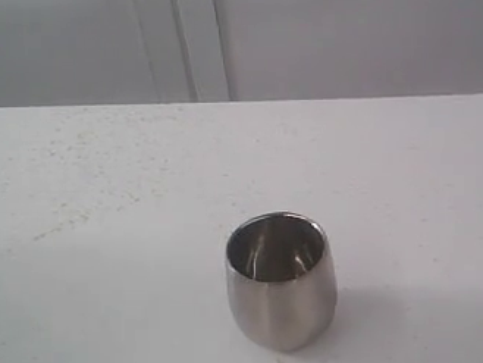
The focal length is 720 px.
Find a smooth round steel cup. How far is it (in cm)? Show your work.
Location: (279, 265)
Edge pixels: (277, 214), (286, 350)
Size in the image = sqrt((286 - 277)**2 + (350 - 214)**2) = 136 px
Actual size ~ 9.2 cm
Distance = focal length * actual size / size in the image = 720 * 9.2 / 136 = 48.7 cm
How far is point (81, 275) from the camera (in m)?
0.573
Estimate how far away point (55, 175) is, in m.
0.669
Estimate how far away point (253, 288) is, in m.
0.450
